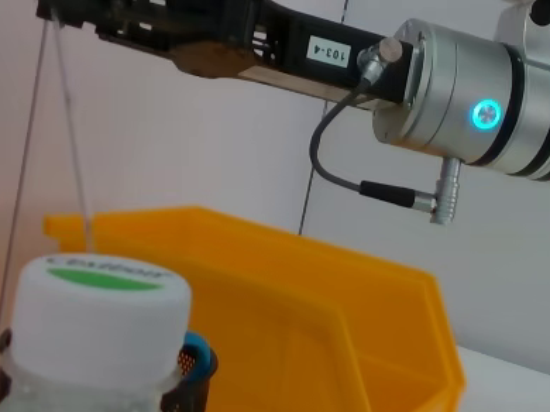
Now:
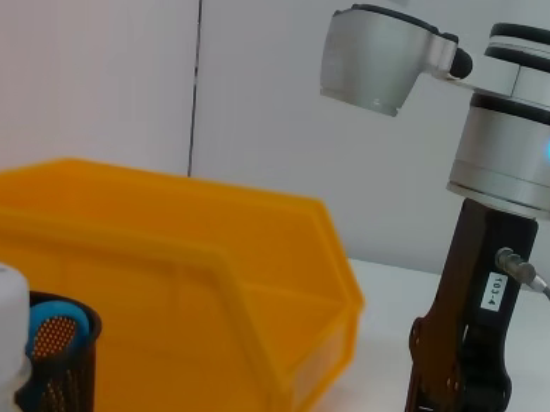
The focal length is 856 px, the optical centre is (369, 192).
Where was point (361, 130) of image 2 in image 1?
[474, 214]
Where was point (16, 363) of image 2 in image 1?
[171, 364]
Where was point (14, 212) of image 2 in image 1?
[145, 247]
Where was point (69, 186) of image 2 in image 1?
[193, 233]
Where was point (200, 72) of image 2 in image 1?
[323, 142]
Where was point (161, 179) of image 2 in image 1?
[280, 236]
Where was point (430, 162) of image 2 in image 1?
[541, 255]
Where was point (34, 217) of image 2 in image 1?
[163, 255]
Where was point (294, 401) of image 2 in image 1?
out of view
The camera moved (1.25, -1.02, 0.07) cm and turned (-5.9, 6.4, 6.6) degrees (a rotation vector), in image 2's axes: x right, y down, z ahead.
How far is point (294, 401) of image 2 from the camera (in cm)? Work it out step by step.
Same point in image 1: out of view, so can't triangulate
Depth ~ 42.9 cm
